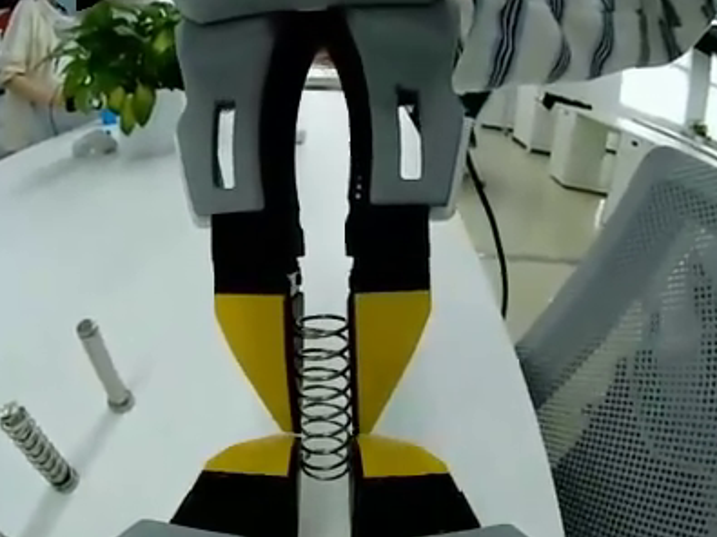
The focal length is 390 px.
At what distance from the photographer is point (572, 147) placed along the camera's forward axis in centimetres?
299.6

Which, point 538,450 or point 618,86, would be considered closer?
point 538,450

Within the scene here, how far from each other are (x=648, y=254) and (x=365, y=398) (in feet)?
0.628

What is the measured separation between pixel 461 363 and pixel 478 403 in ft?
0.110

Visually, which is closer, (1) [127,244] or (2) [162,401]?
(2) [162,401]

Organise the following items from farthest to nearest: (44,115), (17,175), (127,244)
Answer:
1. (44,115)
2. (17,175)
3. (127,244)

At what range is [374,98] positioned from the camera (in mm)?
97

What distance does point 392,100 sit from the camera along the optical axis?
97mm

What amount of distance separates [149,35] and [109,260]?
1.484ft

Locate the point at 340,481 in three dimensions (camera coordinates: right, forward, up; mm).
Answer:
(-7, 159, -100)

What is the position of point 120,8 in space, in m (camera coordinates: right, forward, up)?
(-0.448, 0.502, 0.502)

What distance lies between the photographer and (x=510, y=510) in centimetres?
14.5

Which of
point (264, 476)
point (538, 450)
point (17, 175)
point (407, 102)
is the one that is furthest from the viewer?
point (17, 175)

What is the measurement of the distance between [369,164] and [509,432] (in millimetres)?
166

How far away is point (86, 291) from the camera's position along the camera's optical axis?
267 mm

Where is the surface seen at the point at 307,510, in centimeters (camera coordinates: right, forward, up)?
(-2.1, 14.5, -10.8)

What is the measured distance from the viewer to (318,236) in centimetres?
37.1

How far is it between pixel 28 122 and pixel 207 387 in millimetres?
1489

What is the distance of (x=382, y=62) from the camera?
3.76 inches

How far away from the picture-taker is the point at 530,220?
8.216ft

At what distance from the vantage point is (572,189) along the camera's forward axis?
3.217m

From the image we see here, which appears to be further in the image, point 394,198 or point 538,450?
point 538,450

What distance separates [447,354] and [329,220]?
0.708 ft
